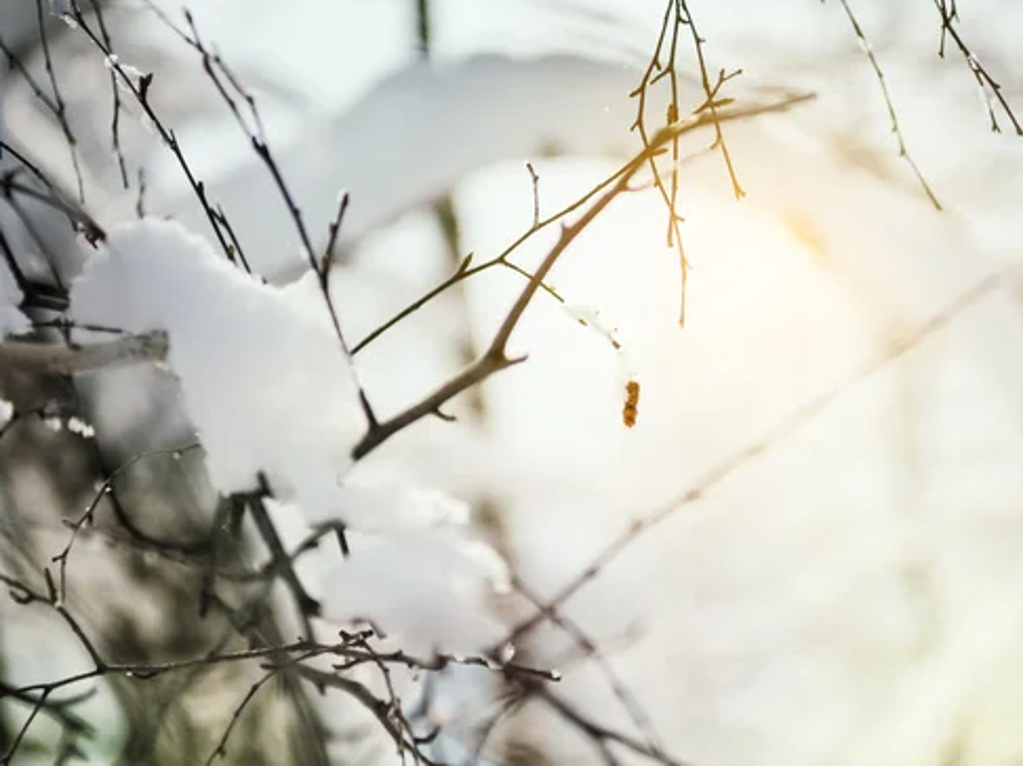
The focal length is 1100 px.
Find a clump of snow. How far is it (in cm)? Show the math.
Position in the image: (234, 360)
Edge pixels: (112, 232), (339, 504)
Apparent span = √((339 − 112)² + (504 − 232)²) = 354 px
Real span ≈ 15.0 cm
Distance from the camera = focal length × real span ÷ apparent span = 1100 × 15.0 ÷ 354 = 46.6 cm
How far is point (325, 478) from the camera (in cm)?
46.7
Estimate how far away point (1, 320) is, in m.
0.499
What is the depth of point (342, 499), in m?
0.476
